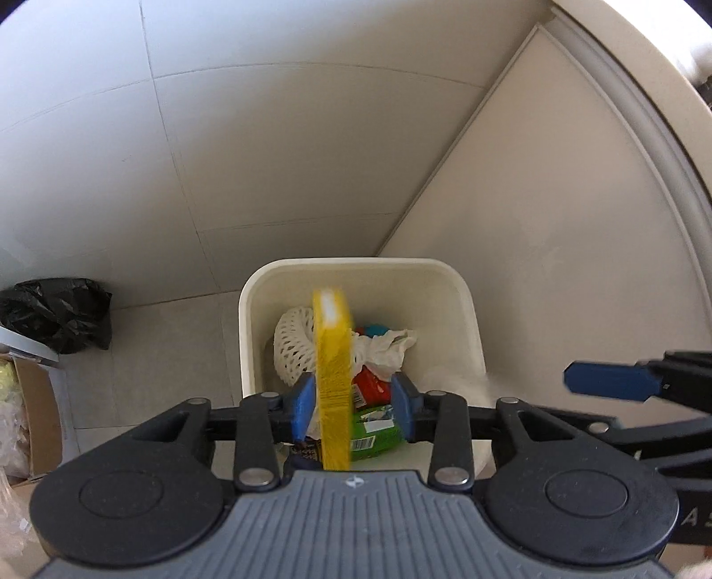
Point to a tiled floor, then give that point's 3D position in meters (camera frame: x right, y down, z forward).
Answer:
(169, 352), at (-0.385, 0.114, 0.606)

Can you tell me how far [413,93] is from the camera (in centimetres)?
27.4

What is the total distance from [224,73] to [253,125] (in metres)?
0.07

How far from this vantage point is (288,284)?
0.28 meters

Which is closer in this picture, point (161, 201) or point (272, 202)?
point (161, 201)

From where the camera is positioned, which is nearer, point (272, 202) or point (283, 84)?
point (283, 84)

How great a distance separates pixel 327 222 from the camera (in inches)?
18.95

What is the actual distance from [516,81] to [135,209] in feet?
1.48

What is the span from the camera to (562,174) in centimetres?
22.8

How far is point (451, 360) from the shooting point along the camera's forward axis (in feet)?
1.01

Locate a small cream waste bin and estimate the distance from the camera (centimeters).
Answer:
(356, 267), 28.5 centimeters

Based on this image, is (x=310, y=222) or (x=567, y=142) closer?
(x=567, y=142)

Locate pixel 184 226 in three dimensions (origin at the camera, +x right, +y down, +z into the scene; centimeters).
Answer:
(-22.8, -9.7, 39.7)

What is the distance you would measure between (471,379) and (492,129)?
259 mm

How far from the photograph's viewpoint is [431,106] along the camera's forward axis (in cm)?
29.5

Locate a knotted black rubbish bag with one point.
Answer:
(58, 311)

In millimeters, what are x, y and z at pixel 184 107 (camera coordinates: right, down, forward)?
(-149, -168, 226)

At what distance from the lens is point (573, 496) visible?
0.05 m

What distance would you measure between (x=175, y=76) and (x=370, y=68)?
16.8 cm

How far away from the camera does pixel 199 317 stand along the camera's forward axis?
2.121ft

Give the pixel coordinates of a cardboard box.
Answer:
(35, 401)
